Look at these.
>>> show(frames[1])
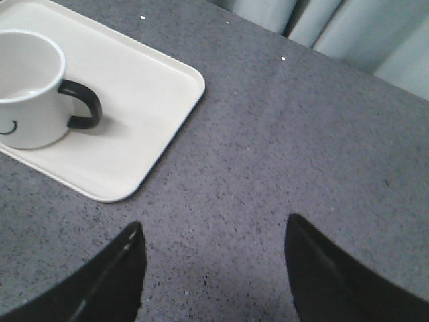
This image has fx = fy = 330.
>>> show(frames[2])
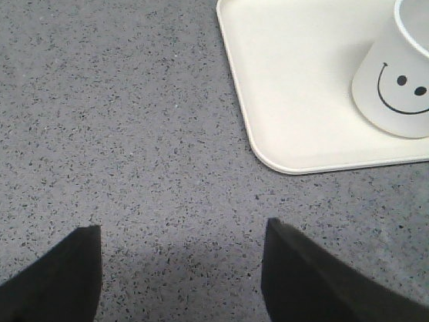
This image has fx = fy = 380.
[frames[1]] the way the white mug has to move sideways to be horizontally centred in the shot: right.
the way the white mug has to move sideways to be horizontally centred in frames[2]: left.
